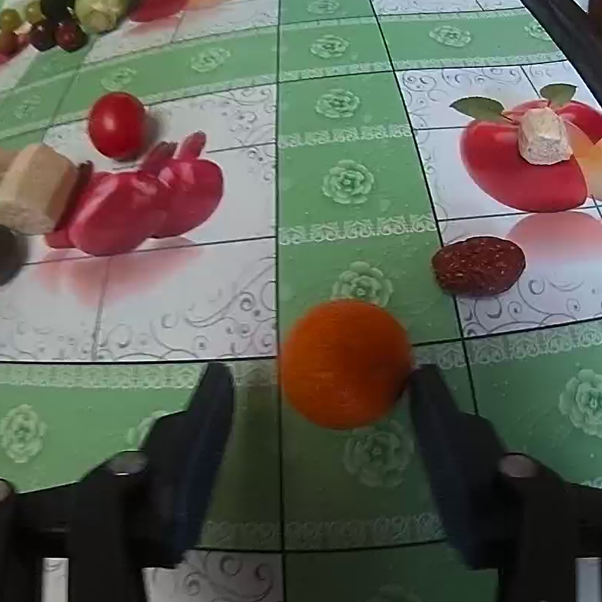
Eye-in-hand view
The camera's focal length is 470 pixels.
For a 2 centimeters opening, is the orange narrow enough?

nope

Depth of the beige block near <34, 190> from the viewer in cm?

The camera is 16.8 centimeters from the beige block near <34, 190>.

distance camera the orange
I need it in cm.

Depth: 11.0 centimeters.

